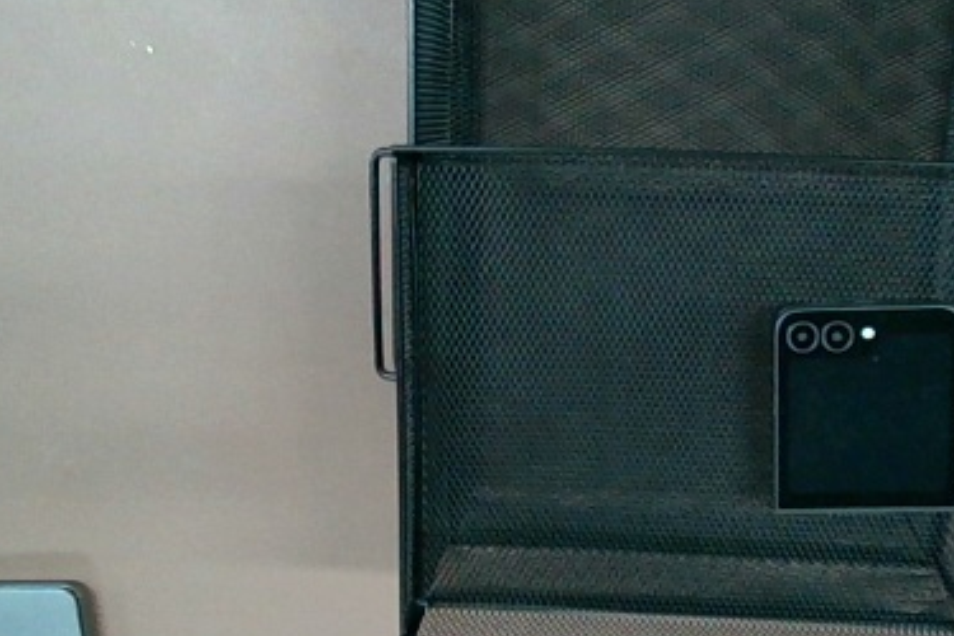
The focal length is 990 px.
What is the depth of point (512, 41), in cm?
49.4
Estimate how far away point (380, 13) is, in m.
0.493
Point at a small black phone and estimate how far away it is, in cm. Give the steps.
Pixel: (868, 375)
Opposite edges: (868, 306), (868, 507)
Apparent size = 507 - 306 = 201 px
Real size ≈ 7.9 cm
Depth = focal length · real size / apparent size = 990 · 7.9 / 201 = 38.9 cm
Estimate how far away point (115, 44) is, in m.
0.501
